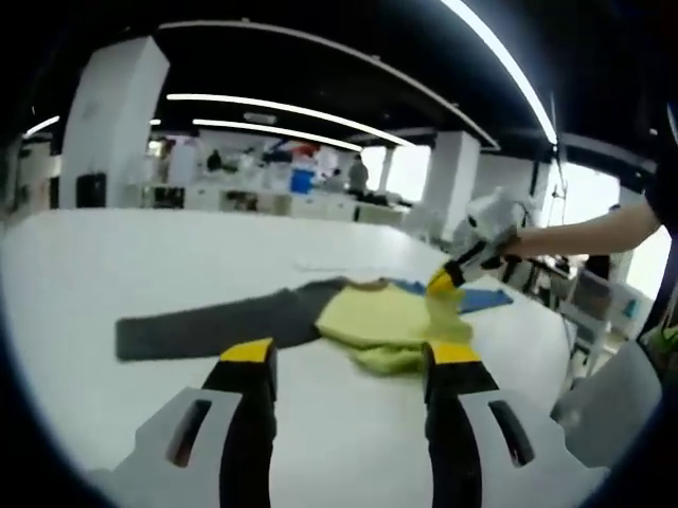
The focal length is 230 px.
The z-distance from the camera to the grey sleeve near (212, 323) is 27.7 centimetres.
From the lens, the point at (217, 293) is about 35.4 centimetres away.
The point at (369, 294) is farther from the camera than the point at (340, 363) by 19.7 centimetres.
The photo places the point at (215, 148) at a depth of 484.4 centimetres.
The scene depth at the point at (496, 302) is 54.2 centimetres.
